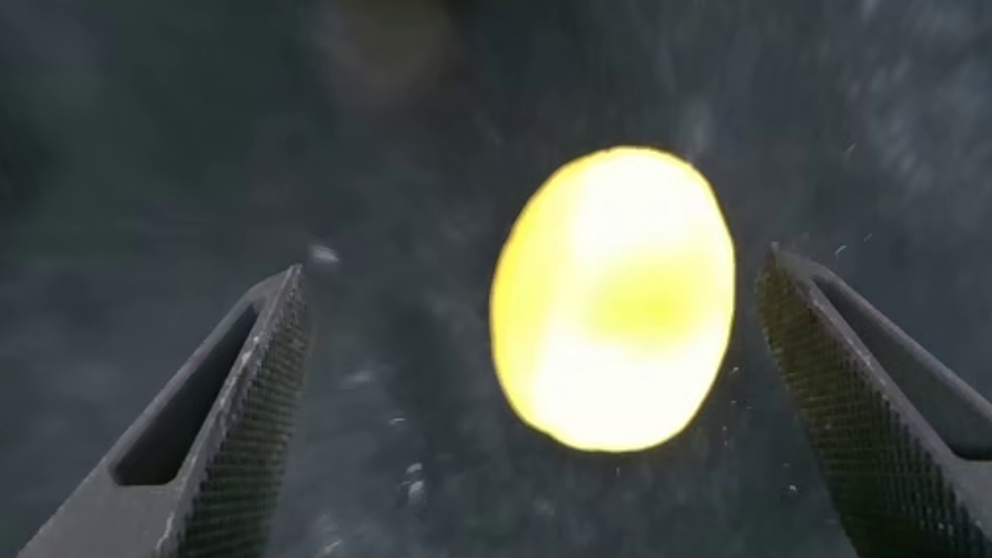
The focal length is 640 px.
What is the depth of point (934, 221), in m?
0.246
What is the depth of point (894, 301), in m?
0.242
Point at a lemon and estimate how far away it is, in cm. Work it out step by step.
Position in the image: (615, 270)
Endpoints: (612, 150), (612, 450)
Apparent size = 450 - 150 = 300 px
Real size ≈ 7.9 cm
Distance from the camera = focal length × real size / apparent size = 640 × 7.9 / 300 = 16.9 cm
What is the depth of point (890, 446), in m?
0.083
